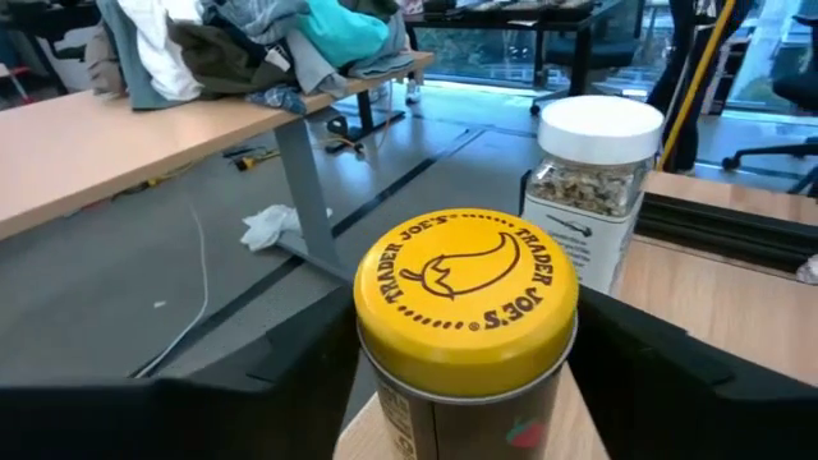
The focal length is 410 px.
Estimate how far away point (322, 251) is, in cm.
161.0
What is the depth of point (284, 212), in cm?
197.9
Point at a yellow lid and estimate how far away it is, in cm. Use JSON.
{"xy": [467, 288], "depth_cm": 8.2}
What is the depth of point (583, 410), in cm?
33.1
